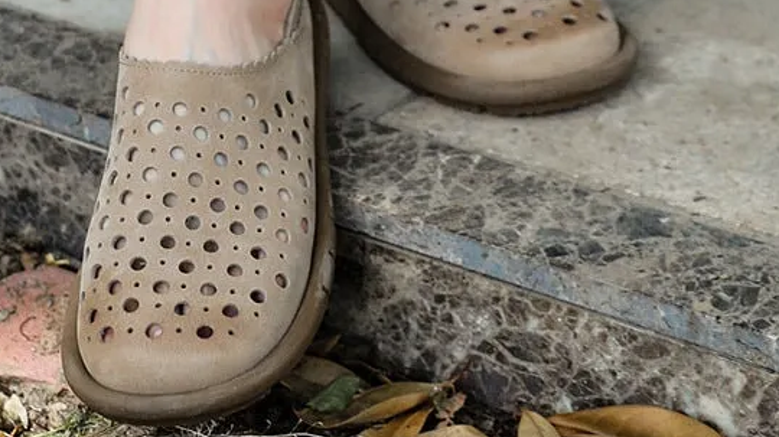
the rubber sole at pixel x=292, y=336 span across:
9.9 cm.
